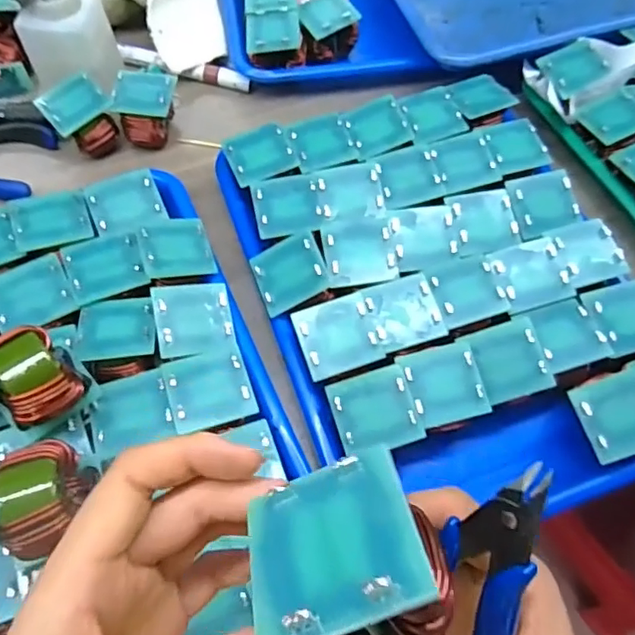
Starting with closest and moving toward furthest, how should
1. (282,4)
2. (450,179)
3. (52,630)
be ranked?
(52,630)
(450,179)
(282,4)

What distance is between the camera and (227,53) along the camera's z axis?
49.4 cm

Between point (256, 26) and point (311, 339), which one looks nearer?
point (311, 339)

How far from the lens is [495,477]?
33.7cm

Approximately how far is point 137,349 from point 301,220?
0.136 m

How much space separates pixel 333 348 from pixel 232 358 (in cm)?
6.2

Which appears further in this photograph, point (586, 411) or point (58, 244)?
point (58, 244)

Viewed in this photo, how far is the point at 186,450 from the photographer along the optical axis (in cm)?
16.6

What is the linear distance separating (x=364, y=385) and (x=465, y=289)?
0.320ft

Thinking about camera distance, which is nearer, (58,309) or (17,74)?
(58,309)

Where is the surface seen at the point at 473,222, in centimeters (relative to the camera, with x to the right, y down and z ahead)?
(10.9, -6.7, 38.2)

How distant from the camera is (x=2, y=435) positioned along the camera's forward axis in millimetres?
305

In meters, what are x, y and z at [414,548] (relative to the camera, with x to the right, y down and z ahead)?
(0.023, 0.055, 0.131)

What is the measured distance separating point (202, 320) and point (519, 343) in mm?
195

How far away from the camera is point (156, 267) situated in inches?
13.75

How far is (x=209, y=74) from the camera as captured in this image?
49.0 centimetres

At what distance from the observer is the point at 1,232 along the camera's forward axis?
36.3cm

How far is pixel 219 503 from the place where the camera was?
0.168 meters

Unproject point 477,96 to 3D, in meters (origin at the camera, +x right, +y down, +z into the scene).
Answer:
(0.128, -0.178, 0.436)

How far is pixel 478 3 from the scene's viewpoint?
20.92 inches

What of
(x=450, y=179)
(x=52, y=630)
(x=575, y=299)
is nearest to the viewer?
(x=52, y=630)

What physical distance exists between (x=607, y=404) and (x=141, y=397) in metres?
0.270

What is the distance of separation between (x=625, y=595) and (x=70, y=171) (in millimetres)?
1005
